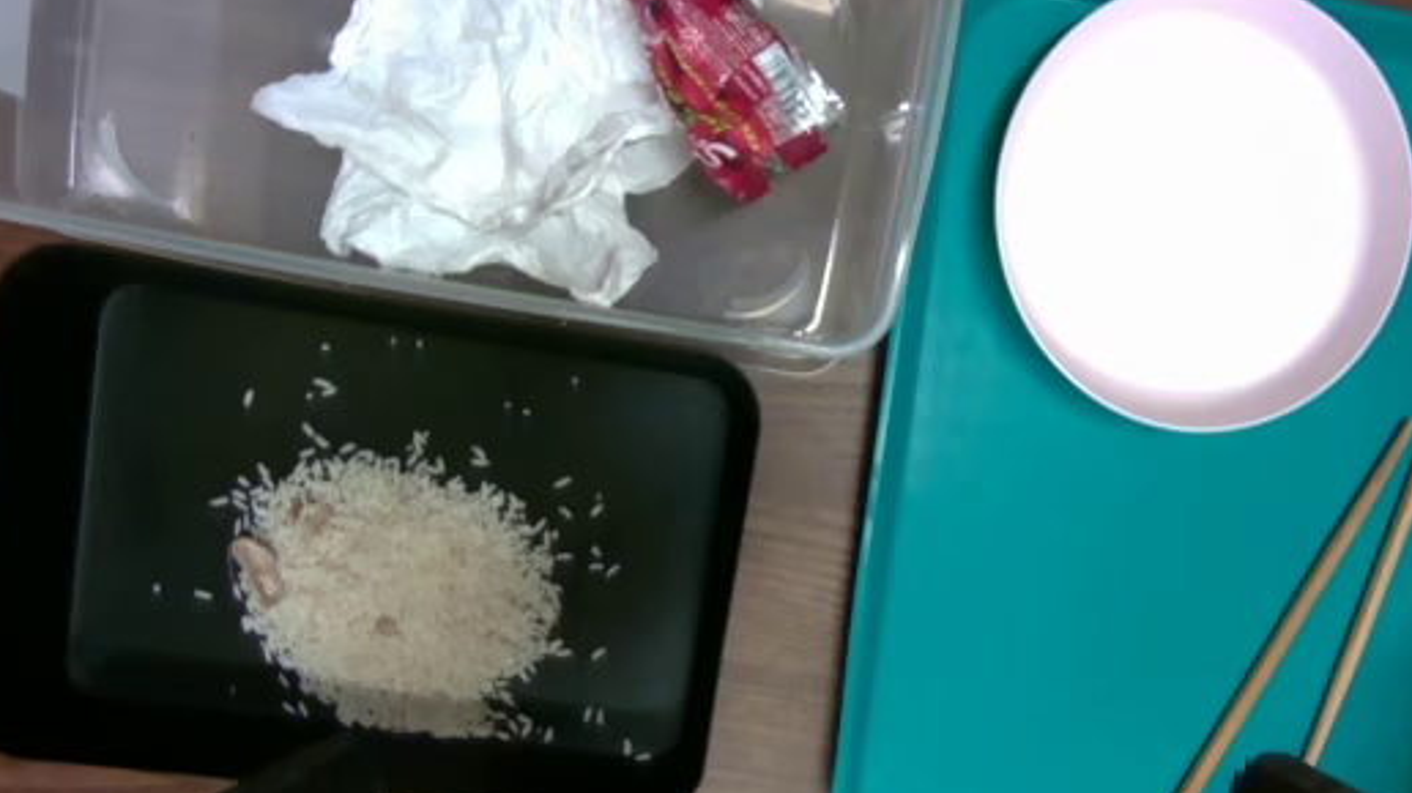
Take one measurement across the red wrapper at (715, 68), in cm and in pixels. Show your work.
Real span ~ 5.0 cm
Edge pixels: (670, 100), (772, 30)
Apparent span = sqrt((772 - 670)**2 + (100 - 30)**2) = 124 px
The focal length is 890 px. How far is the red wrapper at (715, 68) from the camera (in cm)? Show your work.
Distance from the camera = focal length * real span / apparent span = 890 * 5.0 / 124 = 35.9 cm
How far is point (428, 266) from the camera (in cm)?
33.5
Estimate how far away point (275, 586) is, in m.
0.362
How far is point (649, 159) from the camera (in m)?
0.343
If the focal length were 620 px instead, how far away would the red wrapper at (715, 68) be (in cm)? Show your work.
Distance from the camera = focal length * real span / apparent span = 620 * 5.0 / 124 = 25.0 cm
